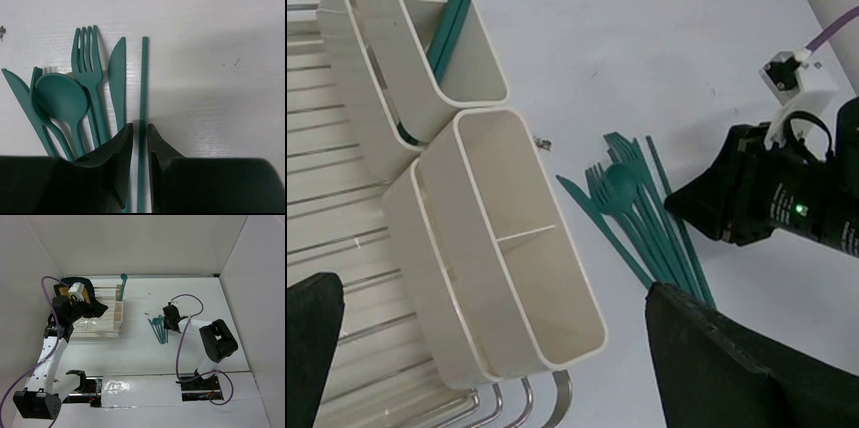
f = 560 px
Which of the cream cups near column 530, row 279 or point column 717, row 298 is the shorter distance from the camera?
=> cream cups near column 530, row 279
Which of point column 823, row 405 or point column 566, row 357 is the shorter distance from the camera?
=> point column 823, row 405
Which of point column 376, row 329 or point column 666, row 405 is the shorter distance from the camera?
=> point column 666, row 405
